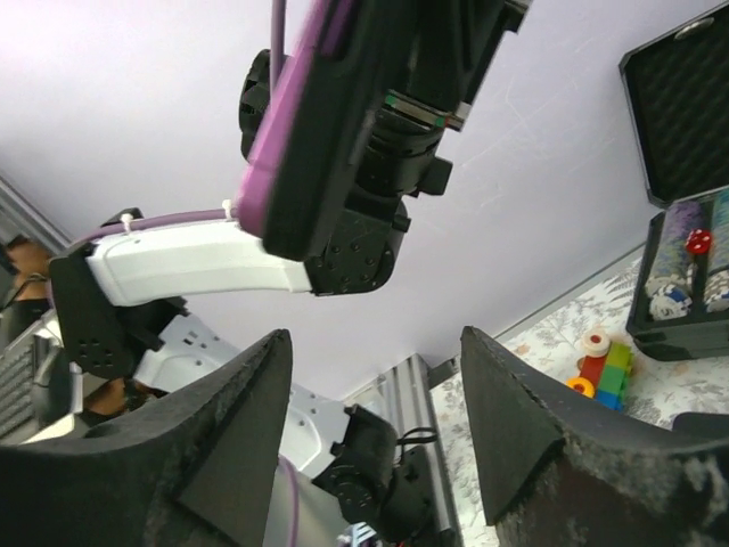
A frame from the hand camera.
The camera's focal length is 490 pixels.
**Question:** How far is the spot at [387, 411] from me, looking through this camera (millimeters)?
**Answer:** about 732 mm

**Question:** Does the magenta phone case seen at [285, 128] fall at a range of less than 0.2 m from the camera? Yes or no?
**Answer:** yes

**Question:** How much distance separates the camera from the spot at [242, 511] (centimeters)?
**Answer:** about 9.7 cm

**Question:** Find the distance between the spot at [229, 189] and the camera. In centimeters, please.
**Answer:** about 71.2 cm

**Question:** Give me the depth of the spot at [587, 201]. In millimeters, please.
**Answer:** about 715 mm

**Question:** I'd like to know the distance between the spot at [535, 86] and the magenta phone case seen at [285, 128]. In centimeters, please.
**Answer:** about 64.2 cm

